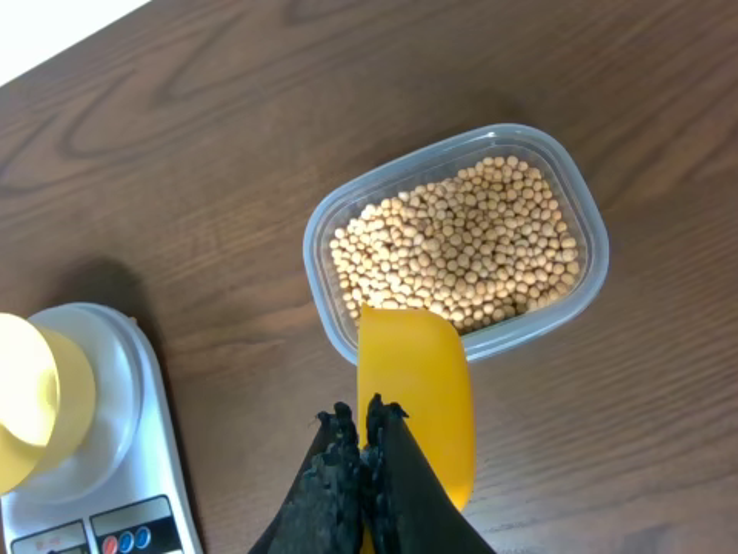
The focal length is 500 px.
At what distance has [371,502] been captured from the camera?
0.065 m

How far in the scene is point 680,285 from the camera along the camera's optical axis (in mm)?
313

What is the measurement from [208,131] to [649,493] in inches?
16.02

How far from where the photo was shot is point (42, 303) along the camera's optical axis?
422 millimetres

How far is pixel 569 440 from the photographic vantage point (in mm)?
311

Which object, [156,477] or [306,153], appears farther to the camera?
[306,153]

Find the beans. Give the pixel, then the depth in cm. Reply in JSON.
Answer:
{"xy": [460, 245], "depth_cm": 29.2}

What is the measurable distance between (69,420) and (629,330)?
360mm

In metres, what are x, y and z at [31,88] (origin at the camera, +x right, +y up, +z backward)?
(-0.332, 0.186, -0.473)

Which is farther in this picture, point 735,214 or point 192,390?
point 192,390

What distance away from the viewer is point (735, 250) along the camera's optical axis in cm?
31.0

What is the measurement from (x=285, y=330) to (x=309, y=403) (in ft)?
0.184

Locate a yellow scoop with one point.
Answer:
(417,391)

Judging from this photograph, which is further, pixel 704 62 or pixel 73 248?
pixel 73 248

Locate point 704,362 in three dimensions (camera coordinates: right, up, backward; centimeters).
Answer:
(19.9, -5.1, -30.3)

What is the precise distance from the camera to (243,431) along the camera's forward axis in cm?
35.9

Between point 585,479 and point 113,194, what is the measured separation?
1.382 feet

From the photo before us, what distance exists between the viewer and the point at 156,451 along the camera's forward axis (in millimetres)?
348

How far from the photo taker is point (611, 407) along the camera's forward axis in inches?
12.18
